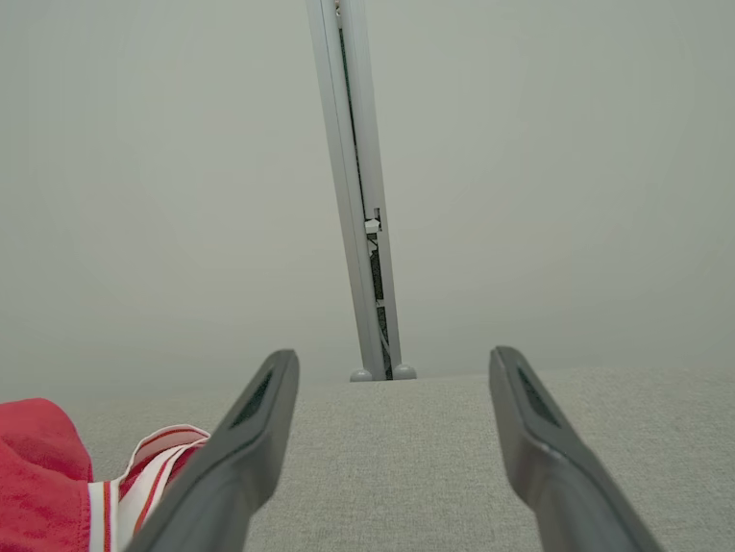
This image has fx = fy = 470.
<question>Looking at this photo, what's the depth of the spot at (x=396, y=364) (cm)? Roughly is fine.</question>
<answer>It's roughly 78cm from the lens.</answer>
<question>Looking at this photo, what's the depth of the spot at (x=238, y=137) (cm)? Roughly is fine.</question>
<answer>It's roughly 68cm from the lens.</answer>
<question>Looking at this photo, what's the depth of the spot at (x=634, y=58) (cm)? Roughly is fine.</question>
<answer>It's roughly 58cm from the lens.</answer>
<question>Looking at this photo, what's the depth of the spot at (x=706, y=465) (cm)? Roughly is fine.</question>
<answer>It's roughly 31cm from the lens.</answer>
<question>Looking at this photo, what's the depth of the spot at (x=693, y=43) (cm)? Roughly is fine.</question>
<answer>It's roughly 57cm from the lens.</answer>
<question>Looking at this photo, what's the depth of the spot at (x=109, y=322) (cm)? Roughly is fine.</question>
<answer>It's roughly 78cm from the lens.</answer>
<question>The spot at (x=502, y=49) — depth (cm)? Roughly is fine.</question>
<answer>It's about 61cm away.</answer>
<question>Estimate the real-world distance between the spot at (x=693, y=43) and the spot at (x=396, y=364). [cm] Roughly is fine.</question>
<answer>Best guess: 60cm.</answer>
